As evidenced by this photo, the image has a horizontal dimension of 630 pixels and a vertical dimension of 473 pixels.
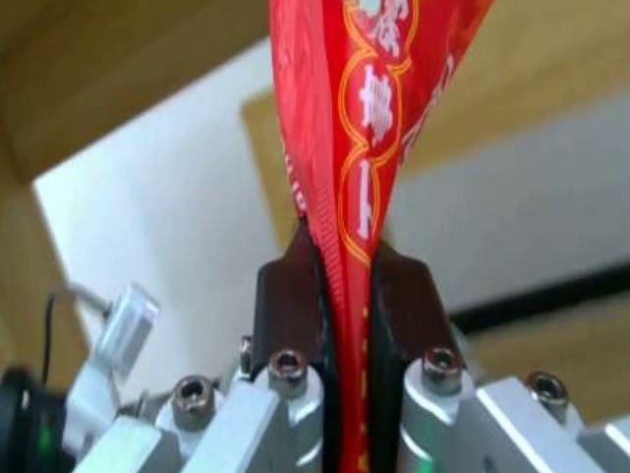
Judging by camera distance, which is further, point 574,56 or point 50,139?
point 50,139

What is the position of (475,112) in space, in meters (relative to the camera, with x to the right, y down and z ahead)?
(0.130, -0.076, 0.394)

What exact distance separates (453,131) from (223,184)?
80.7 cm

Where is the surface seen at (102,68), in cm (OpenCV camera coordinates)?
(-35.1, -20.9, 76.9)

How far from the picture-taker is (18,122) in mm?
862

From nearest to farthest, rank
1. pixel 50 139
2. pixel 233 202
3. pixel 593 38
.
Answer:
pixel 593 38
pixel 50 139
pixel 233 202

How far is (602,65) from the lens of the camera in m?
0.364

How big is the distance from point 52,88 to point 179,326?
1.909 ft

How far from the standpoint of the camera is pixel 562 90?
0.374m

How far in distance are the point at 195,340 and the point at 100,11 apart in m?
0.700

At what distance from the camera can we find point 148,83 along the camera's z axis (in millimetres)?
745

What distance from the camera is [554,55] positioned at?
370 millimetres

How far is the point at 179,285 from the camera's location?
1.236 meters

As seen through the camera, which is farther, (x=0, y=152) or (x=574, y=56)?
(x=0, y=152)

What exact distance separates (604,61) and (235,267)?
944 millimetres

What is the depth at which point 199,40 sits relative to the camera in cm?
69.4

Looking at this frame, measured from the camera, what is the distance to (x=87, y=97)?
793 millimetres
